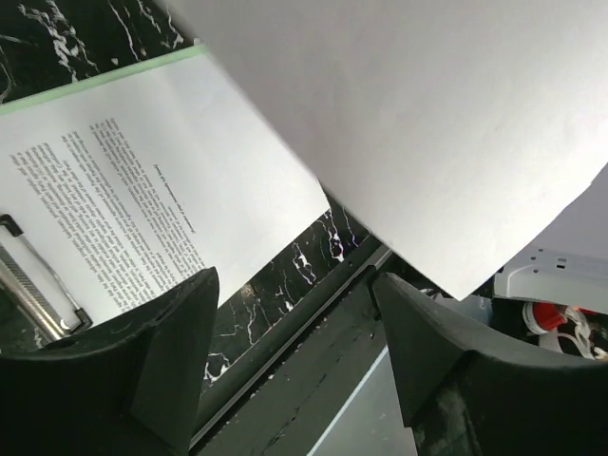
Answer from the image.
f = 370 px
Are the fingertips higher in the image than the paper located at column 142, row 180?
No.

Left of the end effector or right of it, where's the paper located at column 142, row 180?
Left.

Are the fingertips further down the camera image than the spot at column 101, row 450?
No.

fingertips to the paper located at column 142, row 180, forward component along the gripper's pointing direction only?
14.7 cm.

